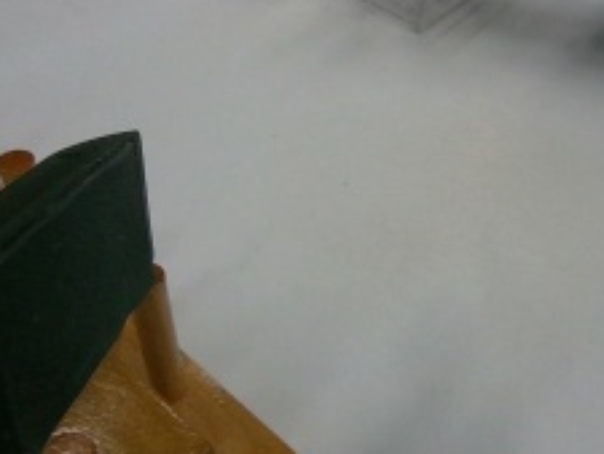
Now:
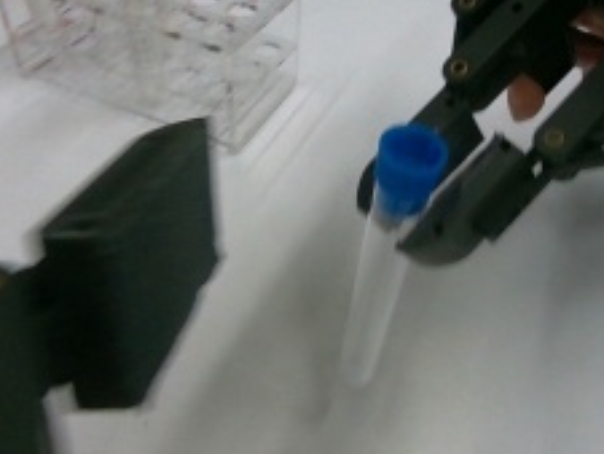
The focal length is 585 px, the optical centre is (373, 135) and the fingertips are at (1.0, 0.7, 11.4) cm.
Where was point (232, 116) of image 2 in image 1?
[423, 1]
